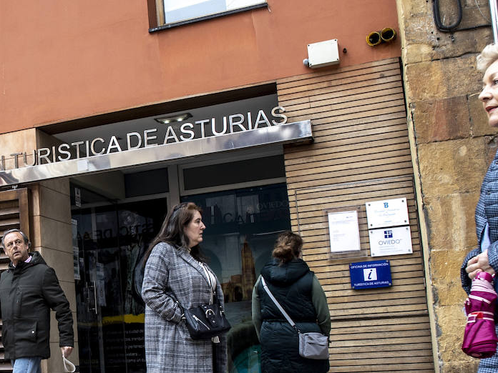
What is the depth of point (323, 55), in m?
7.246
